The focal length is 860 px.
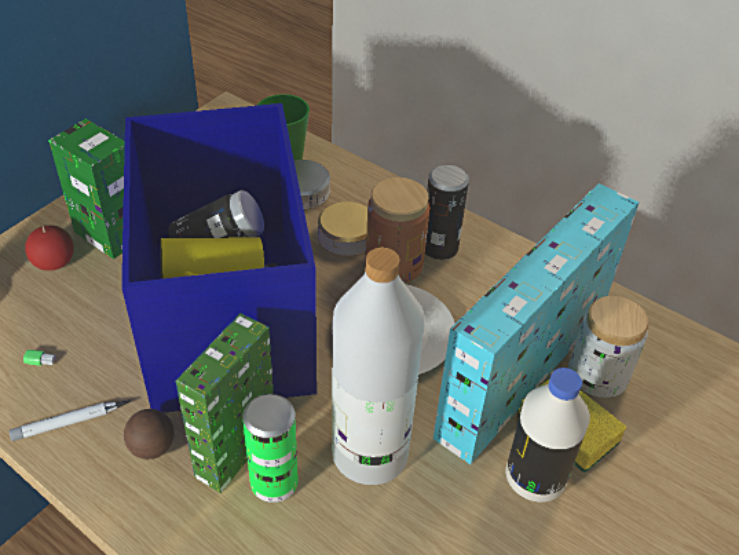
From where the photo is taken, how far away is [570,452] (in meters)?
0.903

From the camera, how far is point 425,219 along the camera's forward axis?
1.124 metres

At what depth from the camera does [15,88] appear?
4.083 feet

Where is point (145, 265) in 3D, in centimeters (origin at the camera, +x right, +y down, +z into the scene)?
(-27.9, -1.5, 106.0)

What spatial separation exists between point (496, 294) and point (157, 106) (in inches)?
33.42

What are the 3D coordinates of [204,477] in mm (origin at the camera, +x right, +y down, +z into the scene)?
(-183, 221, 951)

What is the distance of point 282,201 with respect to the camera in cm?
119.1

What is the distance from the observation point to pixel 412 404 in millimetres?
902

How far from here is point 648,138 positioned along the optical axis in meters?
1.415

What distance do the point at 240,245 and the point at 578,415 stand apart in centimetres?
40.5

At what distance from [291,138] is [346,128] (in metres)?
0.566

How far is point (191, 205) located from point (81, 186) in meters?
0.150

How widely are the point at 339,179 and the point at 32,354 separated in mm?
531

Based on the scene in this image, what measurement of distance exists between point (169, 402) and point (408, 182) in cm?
41.5

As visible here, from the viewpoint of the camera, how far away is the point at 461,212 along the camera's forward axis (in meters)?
1.170

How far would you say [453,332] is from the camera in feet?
2.878

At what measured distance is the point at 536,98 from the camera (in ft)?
4.929

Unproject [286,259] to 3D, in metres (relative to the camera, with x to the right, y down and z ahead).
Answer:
(-0.116, -0.025, 1.210)
